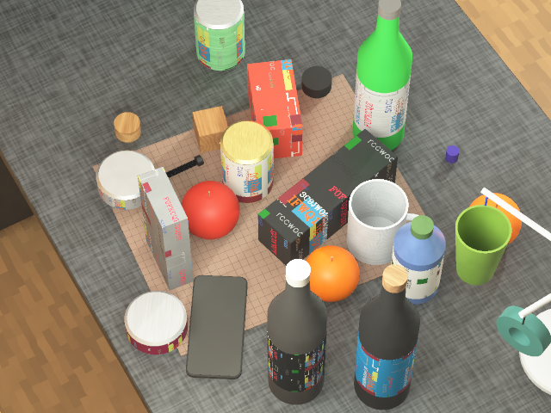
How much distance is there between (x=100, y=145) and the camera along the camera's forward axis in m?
2.430

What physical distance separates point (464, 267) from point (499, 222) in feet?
0.244

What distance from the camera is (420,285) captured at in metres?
2.240

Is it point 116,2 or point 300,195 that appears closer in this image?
point 300,195

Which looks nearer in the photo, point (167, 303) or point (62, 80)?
point (167, 303)

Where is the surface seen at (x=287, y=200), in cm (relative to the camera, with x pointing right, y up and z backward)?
(1.6, 0.8, -228.8)

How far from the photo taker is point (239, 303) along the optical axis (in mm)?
2278

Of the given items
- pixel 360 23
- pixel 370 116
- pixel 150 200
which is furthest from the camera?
pixel 360 23

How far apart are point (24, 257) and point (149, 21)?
0.819m

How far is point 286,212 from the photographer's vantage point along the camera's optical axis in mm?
2279

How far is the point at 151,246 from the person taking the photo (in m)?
2.314

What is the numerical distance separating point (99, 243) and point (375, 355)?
0.481 m

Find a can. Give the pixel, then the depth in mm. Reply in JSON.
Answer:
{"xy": [247, 160], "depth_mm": 2281}

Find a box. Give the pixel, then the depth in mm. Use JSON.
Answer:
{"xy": [323, 198], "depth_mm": 2290}

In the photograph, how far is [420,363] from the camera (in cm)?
224.1

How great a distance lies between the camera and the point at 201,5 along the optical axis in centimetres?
242.8

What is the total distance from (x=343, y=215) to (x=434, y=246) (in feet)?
0.599

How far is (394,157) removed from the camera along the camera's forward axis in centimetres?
232.6

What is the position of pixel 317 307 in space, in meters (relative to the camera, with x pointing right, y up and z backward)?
(0.052, -0.125, -2.043)
